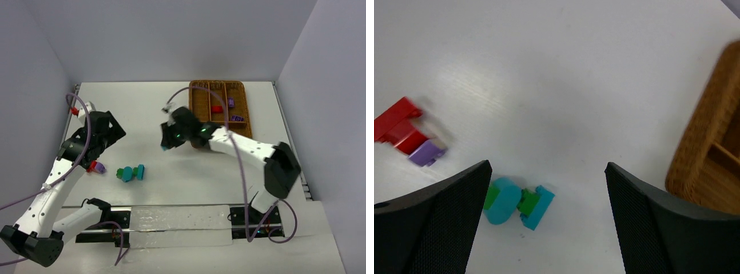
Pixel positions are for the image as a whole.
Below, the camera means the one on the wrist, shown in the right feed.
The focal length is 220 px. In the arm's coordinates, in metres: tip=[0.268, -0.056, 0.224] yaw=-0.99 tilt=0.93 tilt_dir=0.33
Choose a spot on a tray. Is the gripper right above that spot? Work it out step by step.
Tray: pixel (704, 149)
Where the gripper would land: (510, 150)
Offset right in the picture ≈ 0.338 m
Offset up in the picture ≈ 0.002 m
Picture right, in the arm's axes = (cos(yaw), sin(yaw)) = (cos(-0.99), sin(-0.99)) = (0.549, -0.836)
Picture up, in the arm's axes = (-sin(yaw), cos(yaw)) = (0.836, 0.549)
Move = offset right × picture right + offset up × picture up = 0.338 × (0.549, -0.836) + 0.002 × (0.836, 0.549) = (0.187, -0.281) m
Goal = tip + move = (0.268, -0.056) + (0.187, -0.281) = (0.455, -0.337) m
Length of the move = √(0.187² + (-0.281)²) = 0.338 m
Lined up (within 0.02 m)? 0.338 ≥ 0.02, so no
